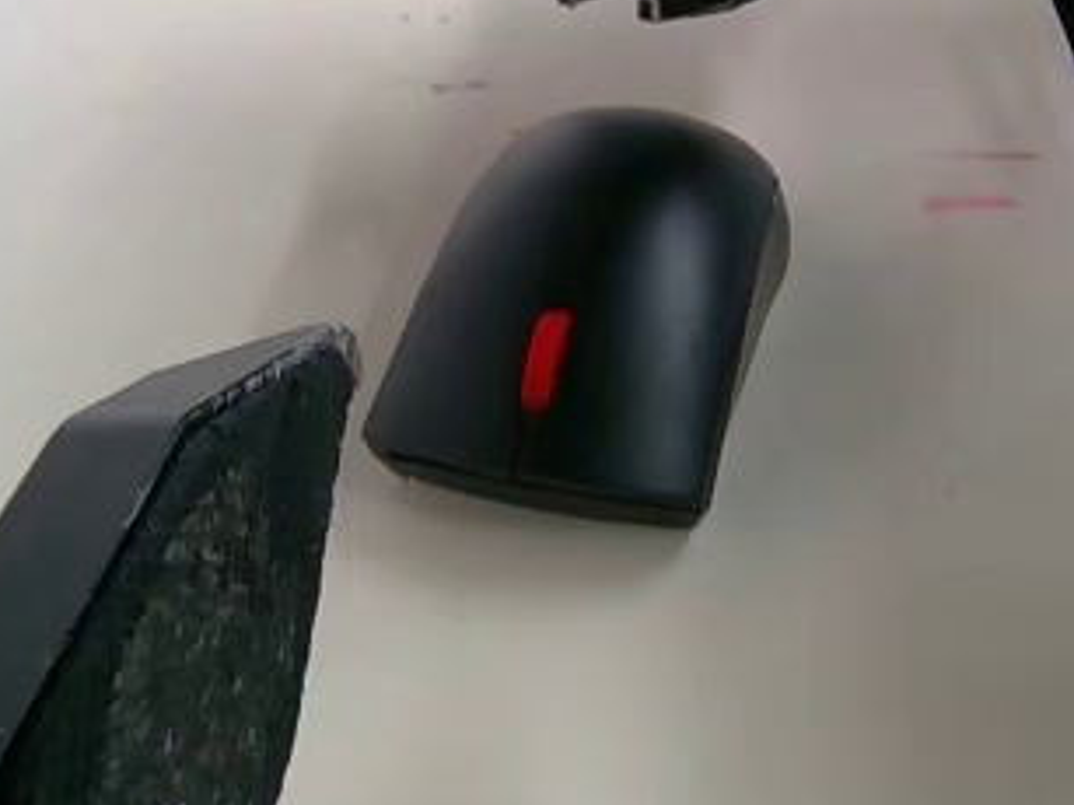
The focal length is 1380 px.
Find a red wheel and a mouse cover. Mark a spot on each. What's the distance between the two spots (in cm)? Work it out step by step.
Red wheel: at (543, 355), depth ≈ 22.2 cm
Mouse cover: at (624, 229), depth ≈ 24.0 cm
Difference in the image plane ≈ 2.3 cm
Depth difference = 24.0 - 22.2 = 1.8 cm
Total distance = √(difference in the image plane² + depth difference²) = √(2.3² + 1.8²) = 2.9 cm
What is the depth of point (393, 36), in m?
0.359
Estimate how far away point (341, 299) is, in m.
0.278
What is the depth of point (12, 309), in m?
0.274
